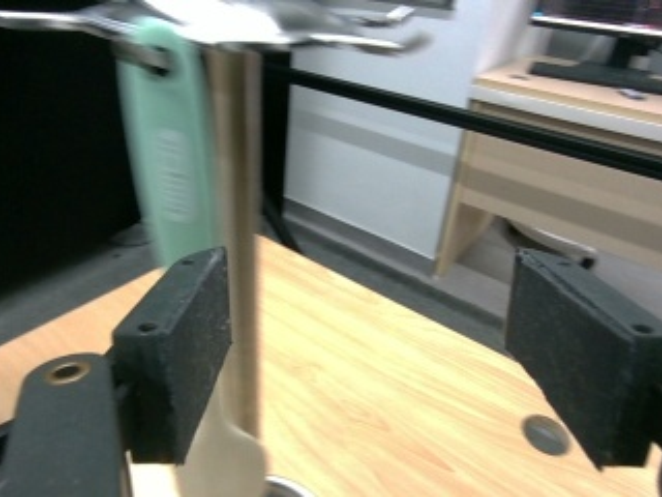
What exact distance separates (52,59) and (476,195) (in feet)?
4.565

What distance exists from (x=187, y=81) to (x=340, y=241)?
1.791 meters

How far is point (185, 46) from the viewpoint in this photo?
98mm

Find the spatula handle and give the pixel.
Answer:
(166, 156)

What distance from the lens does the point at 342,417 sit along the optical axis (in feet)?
1.572

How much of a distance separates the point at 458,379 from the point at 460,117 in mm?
763

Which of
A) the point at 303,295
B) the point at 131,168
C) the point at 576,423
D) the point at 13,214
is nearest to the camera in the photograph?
the point at 576,423

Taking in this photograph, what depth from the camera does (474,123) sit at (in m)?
1.088

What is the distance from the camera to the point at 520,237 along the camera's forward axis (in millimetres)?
2004

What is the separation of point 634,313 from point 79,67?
168.5 centimetres

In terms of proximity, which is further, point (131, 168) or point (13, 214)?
point (131, 168)

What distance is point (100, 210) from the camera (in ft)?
5.532

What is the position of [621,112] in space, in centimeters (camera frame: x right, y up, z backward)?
(75.5, 35.2, -116.0)

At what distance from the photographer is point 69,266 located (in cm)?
171.6

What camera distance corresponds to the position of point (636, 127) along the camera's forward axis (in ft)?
3.715

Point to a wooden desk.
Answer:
[617, 177]

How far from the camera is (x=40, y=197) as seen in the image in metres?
1.476

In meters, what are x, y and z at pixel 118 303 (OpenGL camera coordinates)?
(-0.286, -0.074, -0.604)

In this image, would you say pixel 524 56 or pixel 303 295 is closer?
pixel 303 295
